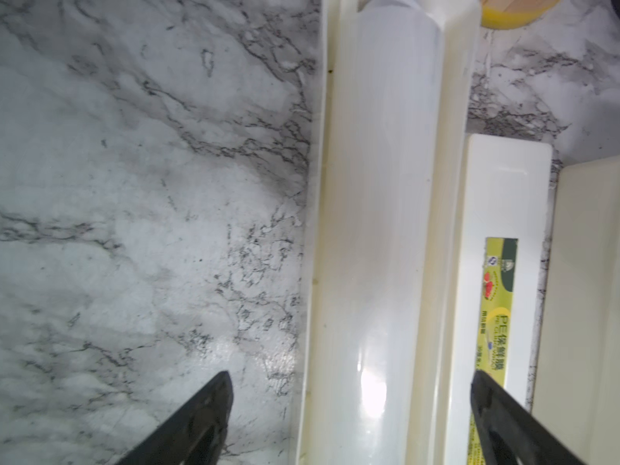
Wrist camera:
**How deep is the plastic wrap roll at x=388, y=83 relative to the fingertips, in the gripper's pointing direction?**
about 7.3 centimeters

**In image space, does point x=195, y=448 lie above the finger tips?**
no

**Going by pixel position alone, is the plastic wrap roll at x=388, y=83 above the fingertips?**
yes

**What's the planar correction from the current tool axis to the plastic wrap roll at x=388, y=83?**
1.9 centimeters to the right / 9.3 centimeters up

